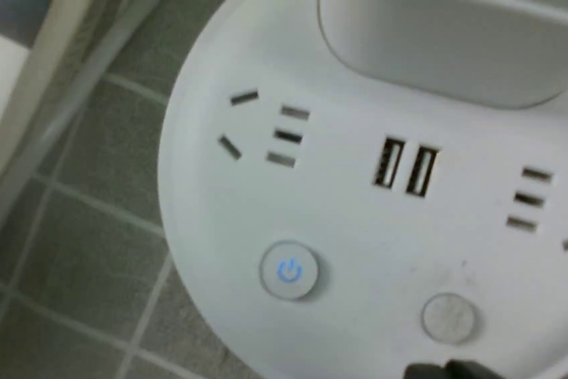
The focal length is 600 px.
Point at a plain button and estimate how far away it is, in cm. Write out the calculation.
Position in the image: (450, 319)
Edges: (424, 306), (473, 331)
Size in the image = √((473 - 424)² + (331 - 306)²) = 55 px
True size ≈ 1.4 cm
Depth = focal length · true size / size in the image = 600 · 1.4 / 55 = 15.3 cm
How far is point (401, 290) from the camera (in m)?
0.159
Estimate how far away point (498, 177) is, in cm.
15.6
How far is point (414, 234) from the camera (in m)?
0.159
